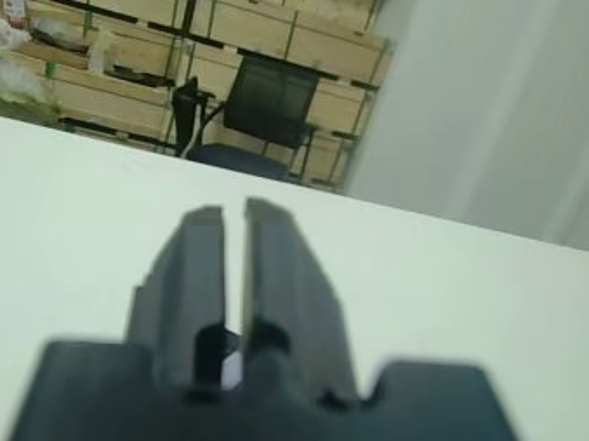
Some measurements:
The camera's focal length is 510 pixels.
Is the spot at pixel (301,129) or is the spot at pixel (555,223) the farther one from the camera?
the spot at pixel (555,223)

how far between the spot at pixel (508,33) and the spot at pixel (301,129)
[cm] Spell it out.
one hundred twenty-three centimetres

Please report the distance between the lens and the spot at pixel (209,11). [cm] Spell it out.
two hundred ninety centimetres

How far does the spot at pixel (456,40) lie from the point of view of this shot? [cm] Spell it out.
two hundred ninety-eight centimetres

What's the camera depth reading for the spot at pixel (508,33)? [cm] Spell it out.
two hundred ninety-nine centimetres

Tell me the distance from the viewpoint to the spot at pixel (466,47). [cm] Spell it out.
two hundred ninety-nine centimetres

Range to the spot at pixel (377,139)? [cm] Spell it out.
three hundred nine centimetres

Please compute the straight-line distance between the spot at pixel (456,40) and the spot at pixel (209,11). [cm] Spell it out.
one hundred thirty-five centimetres

